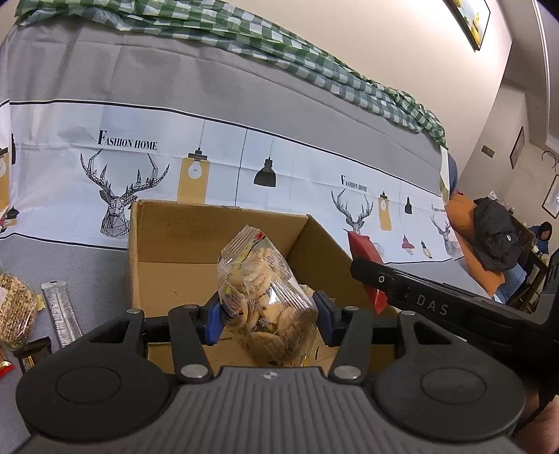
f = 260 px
[INFO] the point at (182, 321) / the point at (223, 143) distance (m): 0.50
[INFO] shallower of the point at (458, 211) and the point at (259, 150): point at (259, 150)
[INFO] viewer distance to the point at (223, 143) (m): 0.53
[INFO] the point at (182, 321) observed depth (m): 0.09
